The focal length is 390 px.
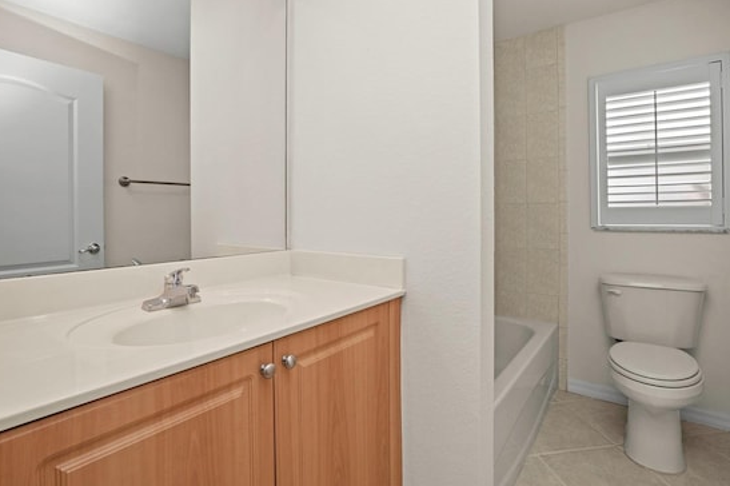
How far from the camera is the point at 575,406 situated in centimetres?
224

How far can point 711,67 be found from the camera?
194 cm

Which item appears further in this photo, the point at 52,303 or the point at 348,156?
the point at 348,156

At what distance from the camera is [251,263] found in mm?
1478

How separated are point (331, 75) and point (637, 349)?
6.20 ft

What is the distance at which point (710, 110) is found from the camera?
6.43 feet

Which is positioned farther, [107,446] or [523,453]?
[523,453]

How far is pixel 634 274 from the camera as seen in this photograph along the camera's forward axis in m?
2.15

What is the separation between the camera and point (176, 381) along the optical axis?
69 cm

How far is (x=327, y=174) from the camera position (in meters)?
1.47

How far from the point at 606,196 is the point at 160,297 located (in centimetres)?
233

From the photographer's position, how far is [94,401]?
1.94 ft

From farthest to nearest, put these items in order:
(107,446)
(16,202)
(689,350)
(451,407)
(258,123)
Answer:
1. (689,350)
2. (258,123)
3. (451,407)
4. (16,202)
5. (107,446)

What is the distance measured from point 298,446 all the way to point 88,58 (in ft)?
3.87

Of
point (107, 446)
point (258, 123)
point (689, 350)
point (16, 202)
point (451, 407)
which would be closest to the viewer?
point (107, 446)

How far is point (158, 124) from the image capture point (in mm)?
1253

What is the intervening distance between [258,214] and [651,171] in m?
2.10

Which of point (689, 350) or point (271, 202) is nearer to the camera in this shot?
point (271, 202)

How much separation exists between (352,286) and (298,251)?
1.12 feet

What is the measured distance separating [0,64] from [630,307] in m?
2.65

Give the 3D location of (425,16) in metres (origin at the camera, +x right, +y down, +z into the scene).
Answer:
(0.19, -0.72, 1.22)

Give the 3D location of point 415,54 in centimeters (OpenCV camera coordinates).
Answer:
(16, -61, 124)

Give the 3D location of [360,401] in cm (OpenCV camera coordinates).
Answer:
(-1, 45, 112)
